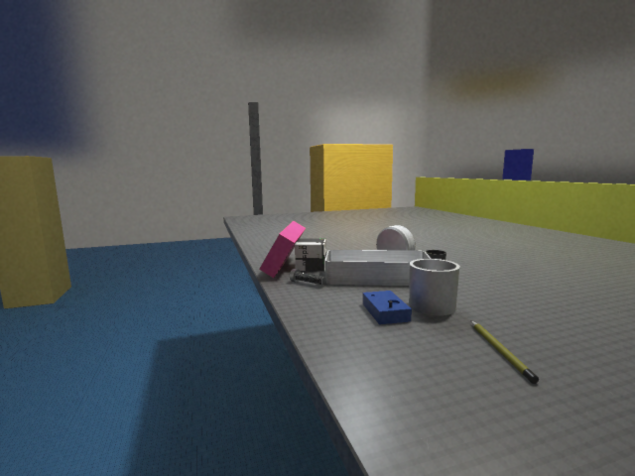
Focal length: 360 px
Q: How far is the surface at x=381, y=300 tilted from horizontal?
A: approx. 0°
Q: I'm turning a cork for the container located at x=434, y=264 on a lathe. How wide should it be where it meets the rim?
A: approx. 0.063 metres
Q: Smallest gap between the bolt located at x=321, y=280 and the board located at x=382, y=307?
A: approx. 0.100 metres
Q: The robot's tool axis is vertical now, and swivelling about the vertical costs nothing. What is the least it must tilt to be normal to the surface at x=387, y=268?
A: approx. 90°
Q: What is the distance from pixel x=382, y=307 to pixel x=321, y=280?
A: approx. 0.164 metres
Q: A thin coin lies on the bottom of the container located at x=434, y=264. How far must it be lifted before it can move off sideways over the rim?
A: approx. 0.063 metres
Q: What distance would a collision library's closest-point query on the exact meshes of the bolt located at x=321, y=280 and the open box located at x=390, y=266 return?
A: approx. 0.012 metres
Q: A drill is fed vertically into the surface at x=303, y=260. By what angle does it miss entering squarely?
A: approx. 90°
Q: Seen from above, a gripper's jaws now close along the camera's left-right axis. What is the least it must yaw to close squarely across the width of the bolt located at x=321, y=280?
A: approx. 57°
